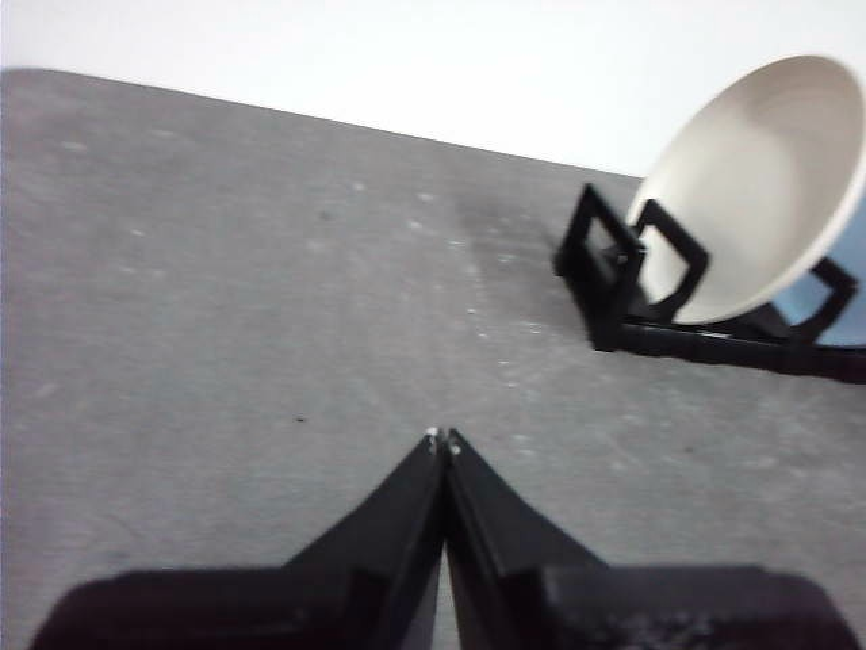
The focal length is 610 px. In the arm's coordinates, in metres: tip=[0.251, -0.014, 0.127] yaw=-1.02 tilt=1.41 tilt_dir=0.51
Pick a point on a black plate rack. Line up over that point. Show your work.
Black plate rack: at (636, 276)
Spot straight below the gripper: below the image
Gap right in the image ≈ 0.147 m
Gap up in the image ≈ 0.270 m
Image right, in the arm's axes = (cos(yaw), sin(yaw)) = (cos(-1.02), sin(-1.02)) = (0.523, -0.852)
Image up, in the arm's axes = (-sin(yaw), cos(yaw)) = (0.852, 0.523)
Move = gap right * image right + gap up * image up = 0.147 * (0.523, -0.852) + 0.270 * (0.852, 0.523) = (0.307, 0.016) m
Goal = tip + move = (0.251, -0.014) + (0.307, 0.016) = (0.558, 0.002) m
Distance to move = sqrt(0.307^2 + 0.016^2) = 0.307 m
Lined up before moving (within 0.02 m)? 0.307 >= 0.02, so no
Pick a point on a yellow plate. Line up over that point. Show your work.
Yellow plate: at (751, 190)
Spot straight below the gripper: below the image
Gap right in the image ≈ 0.236 m
Gap up in the image ≈ 0.344 m
Image right, in the arm's axes = (cos(yaw), sin(yaw)) = (cos(-1.02), sin(-1.02)) = (0.523, -0.852)
Image up, in the arm's axes = (-sin(yaw), cos(yaw)) = (0.852, 0.523)
Move = gap right * image right + gap up * image up = 0.236 * (0.523, -0.852) + 0.344 * (0.852, 0.523) = (0.417, -0.021) m
Goal = tip + move = (0.251, -0.014) + (0.417, -0.021) = (0.668, -0.035) m
Distance to move = sqrt(0.417^2 + (-0.021)^2) = 0.418 m
Lined up before moving (within 0.02 m)? 0.418 >= 0.02, so no
